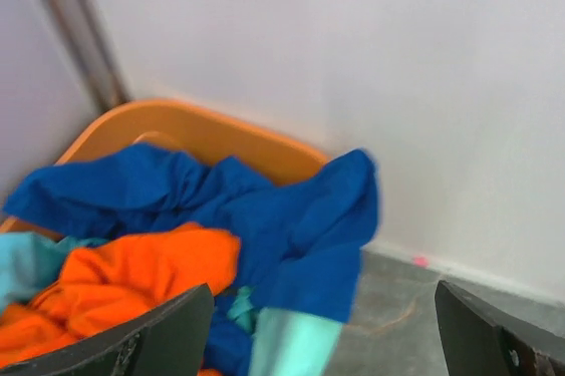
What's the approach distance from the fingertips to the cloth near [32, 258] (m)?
roughly 0.134 m

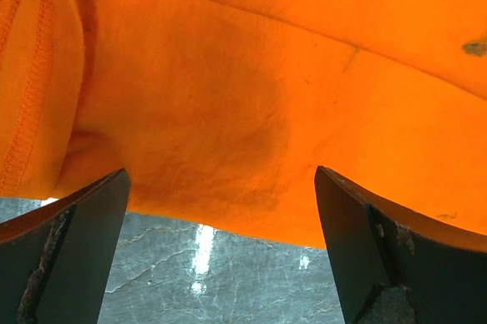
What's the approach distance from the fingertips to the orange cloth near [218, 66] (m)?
roughly 0.048 m

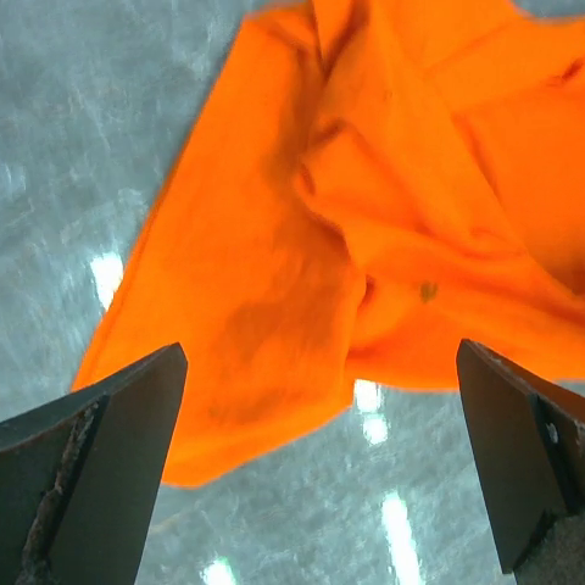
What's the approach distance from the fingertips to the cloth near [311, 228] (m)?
roughly 0.128 m

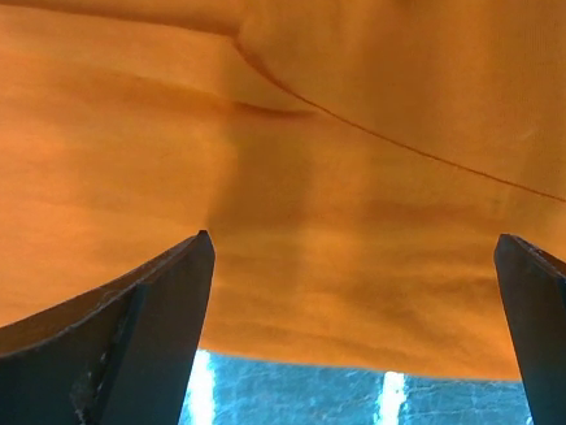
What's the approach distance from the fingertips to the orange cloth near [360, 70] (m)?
roughly 0.032 m

